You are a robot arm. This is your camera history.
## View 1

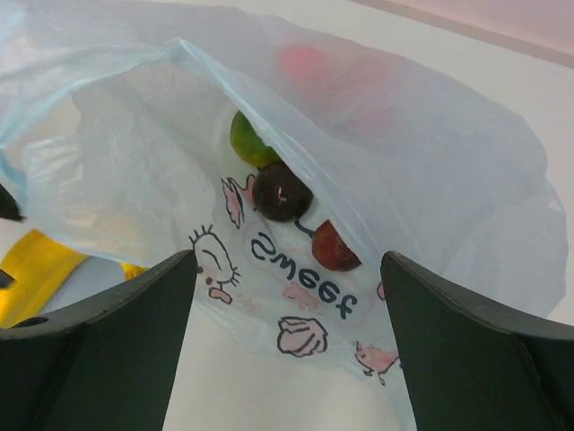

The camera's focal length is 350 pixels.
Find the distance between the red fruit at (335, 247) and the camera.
33.2 centimetres
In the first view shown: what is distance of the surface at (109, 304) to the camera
8.8 centimetres
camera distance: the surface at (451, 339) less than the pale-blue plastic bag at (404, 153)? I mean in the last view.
yes
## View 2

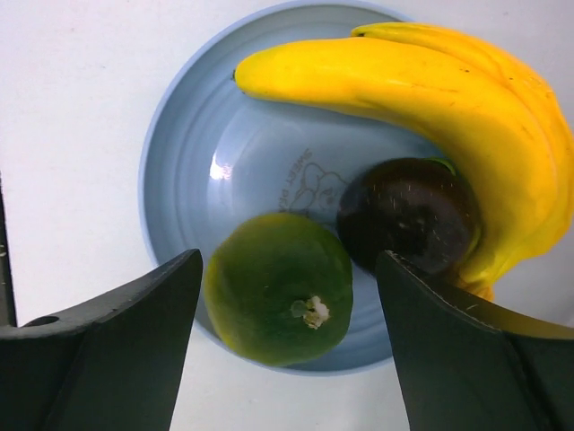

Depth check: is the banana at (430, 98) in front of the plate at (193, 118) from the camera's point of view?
yes
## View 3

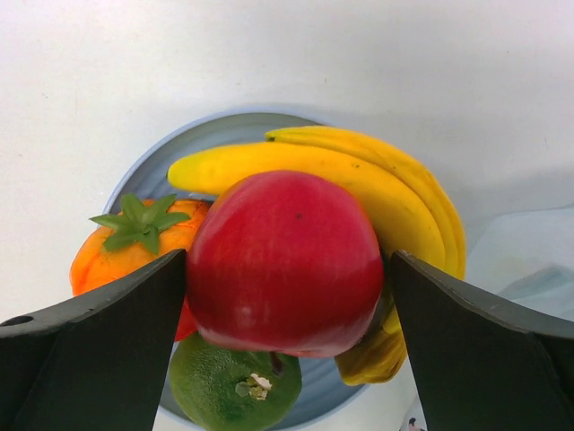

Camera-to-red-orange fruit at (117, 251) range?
15.1 centimetres
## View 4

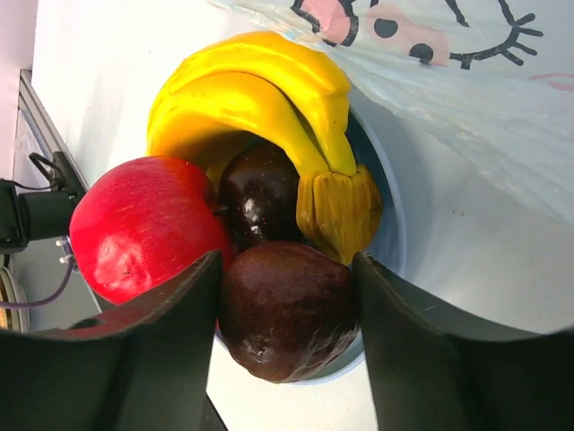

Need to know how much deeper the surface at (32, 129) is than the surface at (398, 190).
39.5 centimetres
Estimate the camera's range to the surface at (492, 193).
15.6 centimetres
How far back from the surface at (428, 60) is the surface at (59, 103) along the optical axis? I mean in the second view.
5.7 centimetres
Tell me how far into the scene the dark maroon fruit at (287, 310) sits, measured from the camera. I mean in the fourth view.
11.7 centimetres
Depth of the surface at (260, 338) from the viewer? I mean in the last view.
11.8 centimetres
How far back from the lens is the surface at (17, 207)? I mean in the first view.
31.3 centimetres
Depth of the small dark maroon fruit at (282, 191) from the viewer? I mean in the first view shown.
35.0 centimetres
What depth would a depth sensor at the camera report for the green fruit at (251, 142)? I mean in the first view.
37.9 centimetres
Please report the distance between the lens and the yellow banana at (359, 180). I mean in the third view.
16.0 centimetres
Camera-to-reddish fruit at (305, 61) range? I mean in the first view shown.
46.0 centimetres
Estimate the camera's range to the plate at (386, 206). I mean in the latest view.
17.6 centimetres
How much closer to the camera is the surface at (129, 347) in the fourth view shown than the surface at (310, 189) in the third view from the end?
14.2 centimetres
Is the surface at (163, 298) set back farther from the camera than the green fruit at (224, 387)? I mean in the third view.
no
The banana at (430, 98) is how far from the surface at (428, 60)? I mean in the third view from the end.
1.4 centimetres
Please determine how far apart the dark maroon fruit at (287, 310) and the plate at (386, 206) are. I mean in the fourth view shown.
8.4 centimetres
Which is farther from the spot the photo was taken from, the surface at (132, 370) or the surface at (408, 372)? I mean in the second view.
the surface at (408, 372)
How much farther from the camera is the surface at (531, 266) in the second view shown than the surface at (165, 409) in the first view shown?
11.5 centimetres
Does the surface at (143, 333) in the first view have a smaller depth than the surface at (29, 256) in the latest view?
yes
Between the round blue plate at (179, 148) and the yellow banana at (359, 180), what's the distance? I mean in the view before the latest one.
10.7 centimetres
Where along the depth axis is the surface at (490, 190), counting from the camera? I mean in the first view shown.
38.4 centimetres
